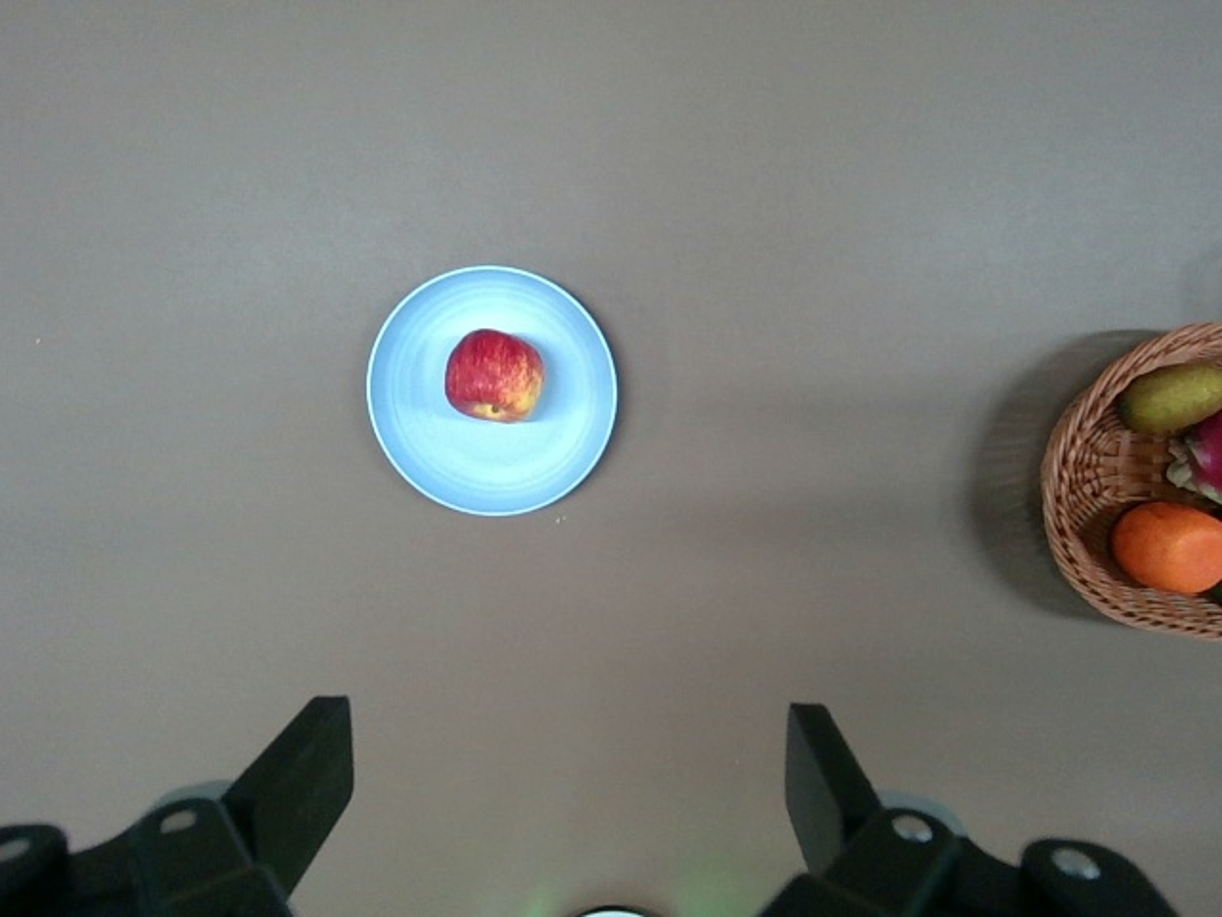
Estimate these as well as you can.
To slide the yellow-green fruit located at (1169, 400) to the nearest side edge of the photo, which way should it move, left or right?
right
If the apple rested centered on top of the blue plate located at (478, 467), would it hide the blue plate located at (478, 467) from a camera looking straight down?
no
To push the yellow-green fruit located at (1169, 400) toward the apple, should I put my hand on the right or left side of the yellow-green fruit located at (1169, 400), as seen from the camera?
right
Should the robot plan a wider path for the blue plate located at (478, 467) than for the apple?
yes
